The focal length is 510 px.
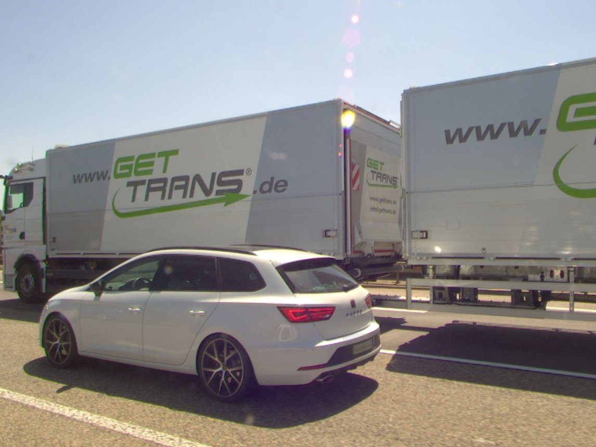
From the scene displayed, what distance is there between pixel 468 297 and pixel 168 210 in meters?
5.95

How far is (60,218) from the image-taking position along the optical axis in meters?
12.3

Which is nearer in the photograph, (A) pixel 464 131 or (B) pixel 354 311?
(B) pixel 354 311

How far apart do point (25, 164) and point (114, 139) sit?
3.89 m

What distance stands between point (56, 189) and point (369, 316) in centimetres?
991

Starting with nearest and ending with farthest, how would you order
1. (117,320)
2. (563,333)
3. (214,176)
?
(117,320), (563,333), (214,176)

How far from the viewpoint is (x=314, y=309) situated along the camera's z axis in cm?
457

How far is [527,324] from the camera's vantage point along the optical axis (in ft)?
29.0

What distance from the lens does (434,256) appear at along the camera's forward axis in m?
7.22

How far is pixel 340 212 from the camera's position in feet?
26.7

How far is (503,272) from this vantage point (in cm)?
718

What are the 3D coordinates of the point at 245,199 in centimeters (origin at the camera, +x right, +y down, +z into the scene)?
(-93, -41, 923)

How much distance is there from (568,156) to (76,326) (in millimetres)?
6331

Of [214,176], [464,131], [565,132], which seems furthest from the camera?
[214,176]

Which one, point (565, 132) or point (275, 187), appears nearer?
point (565, 132)

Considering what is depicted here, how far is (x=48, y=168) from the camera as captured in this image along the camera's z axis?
12.4m

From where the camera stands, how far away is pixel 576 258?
244 inches

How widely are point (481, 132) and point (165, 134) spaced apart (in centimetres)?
629

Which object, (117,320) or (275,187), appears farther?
(275,187)

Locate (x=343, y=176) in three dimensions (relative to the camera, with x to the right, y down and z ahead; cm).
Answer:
(73, -71, 811)

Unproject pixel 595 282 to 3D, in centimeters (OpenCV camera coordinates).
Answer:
(401, 77, 665)

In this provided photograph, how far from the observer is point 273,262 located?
490 cm

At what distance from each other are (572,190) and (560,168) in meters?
0.30
